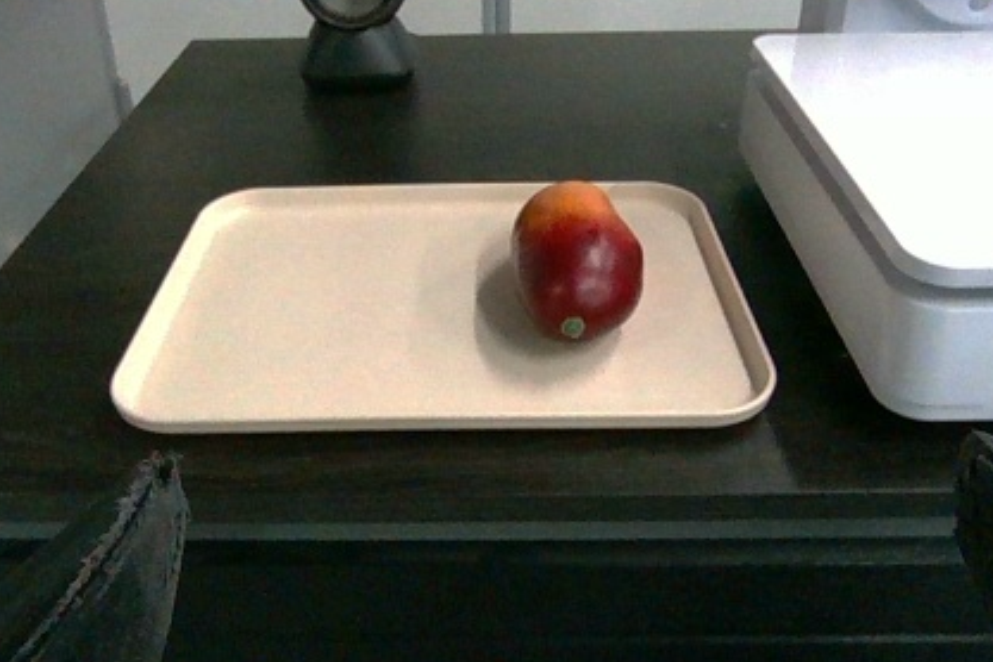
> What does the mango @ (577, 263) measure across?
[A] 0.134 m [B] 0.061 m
B
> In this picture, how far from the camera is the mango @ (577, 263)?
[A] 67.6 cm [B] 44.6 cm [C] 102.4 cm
B
